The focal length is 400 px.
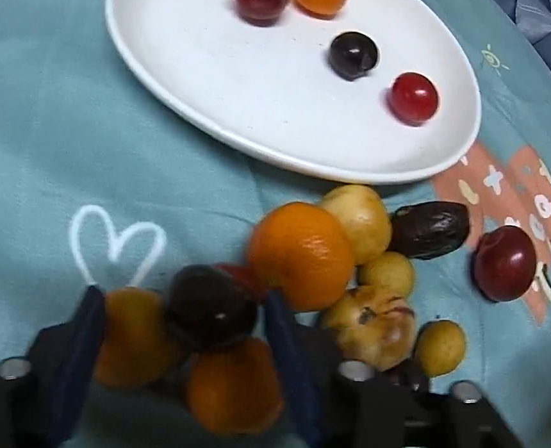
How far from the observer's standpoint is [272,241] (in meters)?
0.149

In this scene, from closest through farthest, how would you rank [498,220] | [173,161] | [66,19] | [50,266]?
[50,266], [173,161], [66,19], [498,220]

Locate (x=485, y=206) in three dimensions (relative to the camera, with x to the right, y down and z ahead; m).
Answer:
(0.143, -0.009, 0.237)

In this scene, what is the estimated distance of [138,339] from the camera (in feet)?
0.399

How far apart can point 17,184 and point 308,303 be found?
14.2 cm

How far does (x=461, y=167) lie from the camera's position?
0.248 meters

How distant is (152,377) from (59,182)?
0.101 metres

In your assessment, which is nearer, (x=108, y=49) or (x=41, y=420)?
(x=41, y=420)

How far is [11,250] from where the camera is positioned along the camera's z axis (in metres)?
0.143

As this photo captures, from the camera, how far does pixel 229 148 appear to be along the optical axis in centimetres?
19.5

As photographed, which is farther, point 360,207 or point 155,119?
point 155,119

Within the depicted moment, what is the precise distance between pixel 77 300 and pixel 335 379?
0.375ft

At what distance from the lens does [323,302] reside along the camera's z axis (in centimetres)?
15.6

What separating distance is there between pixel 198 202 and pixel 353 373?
121 mm

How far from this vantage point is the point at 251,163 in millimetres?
195

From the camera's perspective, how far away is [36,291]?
0.141 meters

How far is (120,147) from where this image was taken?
0.592 ft

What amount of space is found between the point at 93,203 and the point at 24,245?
0.038 metres

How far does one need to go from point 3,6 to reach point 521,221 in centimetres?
39.8

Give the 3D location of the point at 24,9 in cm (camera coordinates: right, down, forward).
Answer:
(-16.5, -14.8, 20.0)

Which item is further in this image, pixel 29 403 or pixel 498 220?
pixel 498 220

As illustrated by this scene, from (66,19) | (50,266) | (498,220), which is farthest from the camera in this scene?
(498,220)

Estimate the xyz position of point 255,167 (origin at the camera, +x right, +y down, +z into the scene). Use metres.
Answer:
(-0.010, -0.028, 0.195)
